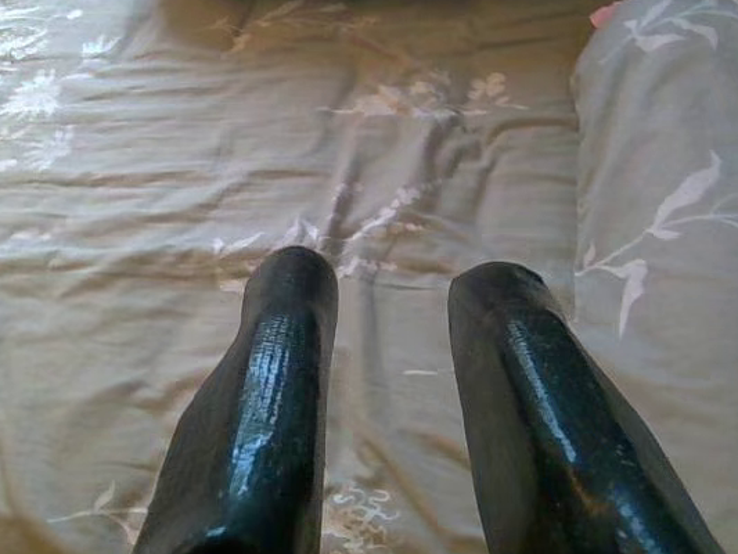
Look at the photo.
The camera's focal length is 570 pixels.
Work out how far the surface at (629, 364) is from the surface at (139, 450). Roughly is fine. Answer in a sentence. The surface at (629, 364) and the surface at (139, 450) are 37 cm apart.
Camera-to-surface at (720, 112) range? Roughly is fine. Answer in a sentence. The surface at (720, 112) lies at roughly 41 cm from the camera.
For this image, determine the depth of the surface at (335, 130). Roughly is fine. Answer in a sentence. The camera is separated from the surface at (335, 130) by 60 cm.
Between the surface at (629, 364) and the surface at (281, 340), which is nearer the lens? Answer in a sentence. Of the surface at (281, 340) and the surface at (629, 364), the lower depth value goes to the surface at (281, 340).
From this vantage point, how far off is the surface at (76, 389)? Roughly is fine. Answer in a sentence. The camera sees the surface at (76, 389) at a depth of 47 cm.
